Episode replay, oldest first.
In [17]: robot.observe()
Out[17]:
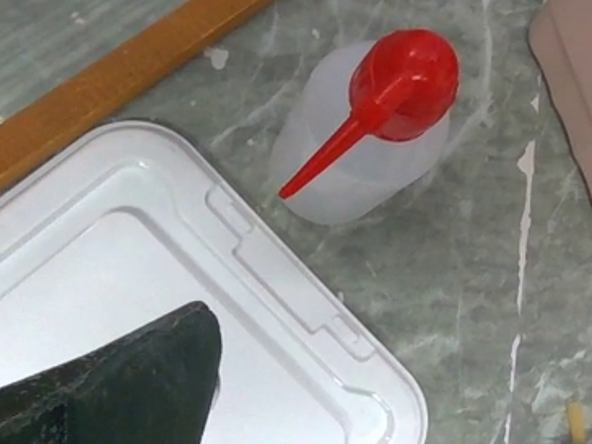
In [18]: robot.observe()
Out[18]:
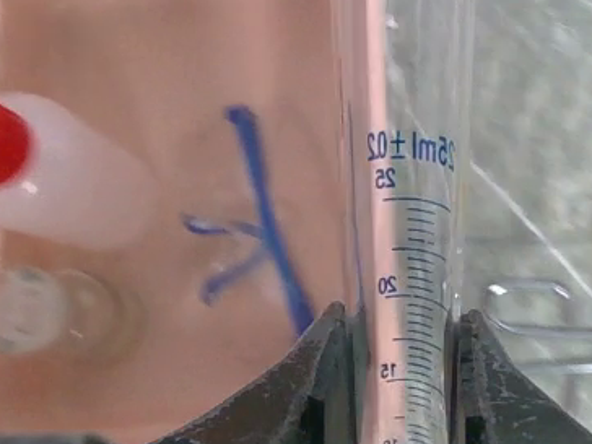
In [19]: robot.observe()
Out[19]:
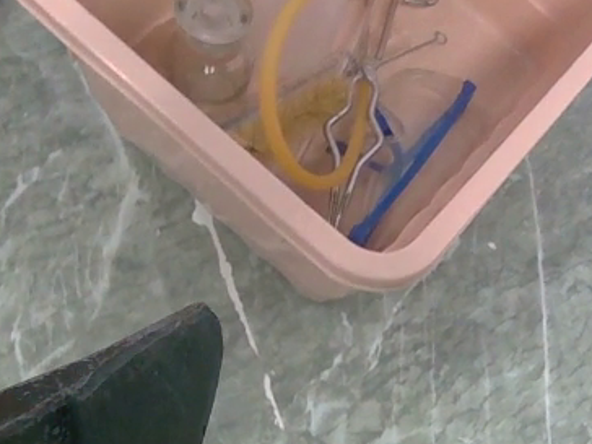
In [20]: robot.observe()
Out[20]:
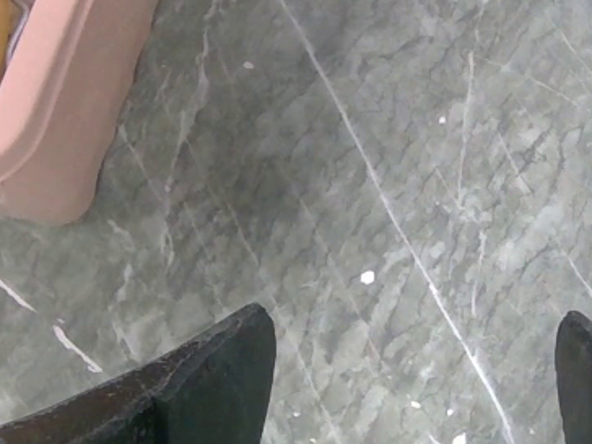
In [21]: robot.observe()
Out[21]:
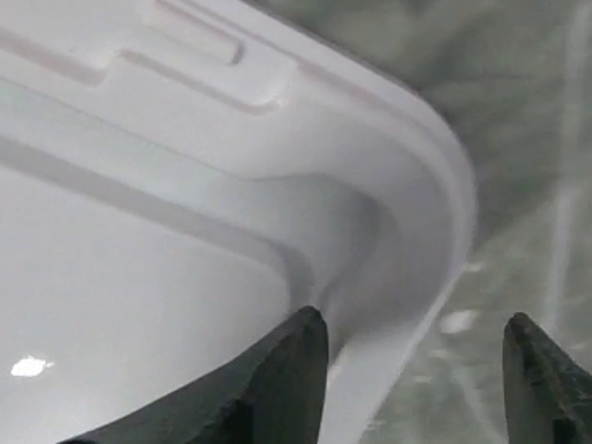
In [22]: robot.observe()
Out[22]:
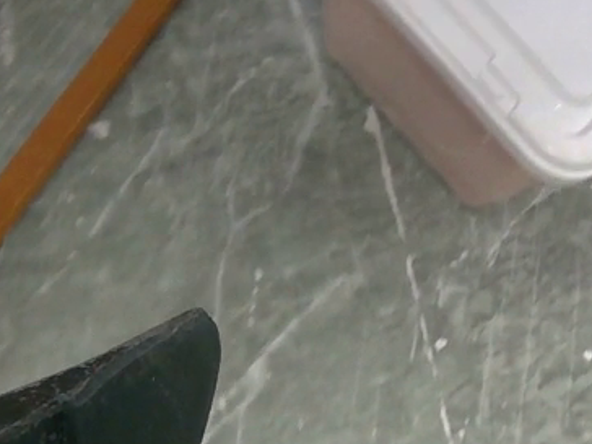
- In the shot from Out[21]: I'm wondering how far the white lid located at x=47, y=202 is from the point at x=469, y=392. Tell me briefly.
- roughly 11.1 cm
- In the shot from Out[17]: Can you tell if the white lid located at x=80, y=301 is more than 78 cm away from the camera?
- no
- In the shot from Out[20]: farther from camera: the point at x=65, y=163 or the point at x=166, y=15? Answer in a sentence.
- The point at x=166, y=15 is further.
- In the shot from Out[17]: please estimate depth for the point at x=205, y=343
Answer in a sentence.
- That's 14.6 cm.
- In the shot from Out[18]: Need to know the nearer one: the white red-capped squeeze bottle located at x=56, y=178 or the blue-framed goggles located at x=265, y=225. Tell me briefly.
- Should be the white red-capped squeeze bottle.
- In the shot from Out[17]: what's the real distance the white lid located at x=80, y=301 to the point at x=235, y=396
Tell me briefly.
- Straight line: 7.7 cm.
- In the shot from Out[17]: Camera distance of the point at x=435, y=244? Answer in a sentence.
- The point at x=435, y=244 sits about 37.0 cm away.
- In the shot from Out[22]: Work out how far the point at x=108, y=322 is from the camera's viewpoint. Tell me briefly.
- Estimated at 44.5 cm.
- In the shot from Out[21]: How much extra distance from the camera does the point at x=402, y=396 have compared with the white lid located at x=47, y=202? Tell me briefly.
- Around 3.3 cm deeper.
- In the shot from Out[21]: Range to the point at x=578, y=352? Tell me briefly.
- Close to 18.2 cm.
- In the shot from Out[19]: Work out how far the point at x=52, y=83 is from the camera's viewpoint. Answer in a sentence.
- It's about 43.7 cm away.
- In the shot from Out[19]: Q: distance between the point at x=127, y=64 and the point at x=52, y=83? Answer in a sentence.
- They're about 17.0 cm apart.
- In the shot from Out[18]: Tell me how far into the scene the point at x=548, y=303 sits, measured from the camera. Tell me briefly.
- 37.0 cm or so.
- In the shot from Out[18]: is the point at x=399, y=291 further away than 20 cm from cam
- no
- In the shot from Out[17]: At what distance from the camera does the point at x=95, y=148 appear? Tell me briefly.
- 33.5 cm from the camera.
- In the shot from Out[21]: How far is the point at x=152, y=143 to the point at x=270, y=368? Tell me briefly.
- Around 5.7 cm.
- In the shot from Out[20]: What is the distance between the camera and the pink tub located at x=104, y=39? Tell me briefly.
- Approximately 30.2 cm.
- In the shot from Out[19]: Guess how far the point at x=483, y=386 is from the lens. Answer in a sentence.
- The camera is 40.5 cm from the point at x=483, y=386.
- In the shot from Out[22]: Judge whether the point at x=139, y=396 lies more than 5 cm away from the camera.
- yes
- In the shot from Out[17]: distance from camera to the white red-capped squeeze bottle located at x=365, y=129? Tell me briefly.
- 22.9 cm.
